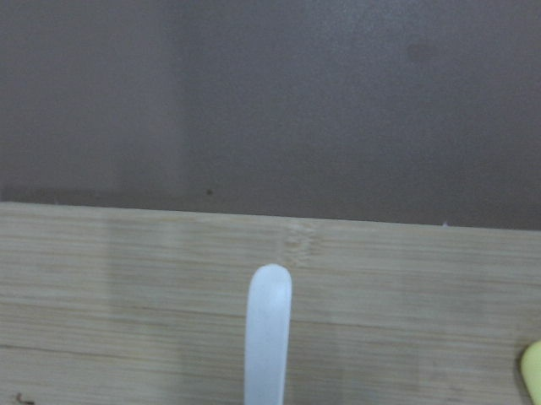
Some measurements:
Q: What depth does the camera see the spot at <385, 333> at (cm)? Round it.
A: 16 cm or so.
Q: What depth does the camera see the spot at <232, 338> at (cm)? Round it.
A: 16 cm or so.
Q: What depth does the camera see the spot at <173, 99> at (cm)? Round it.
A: 18 cm or so.
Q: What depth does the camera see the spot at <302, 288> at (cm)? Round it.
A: 16 cm or so.
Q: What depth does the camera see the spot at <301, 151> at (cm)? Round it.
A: 18 cm or so.
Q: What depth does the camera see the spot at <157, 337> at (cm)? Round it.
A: 17 cm or so.
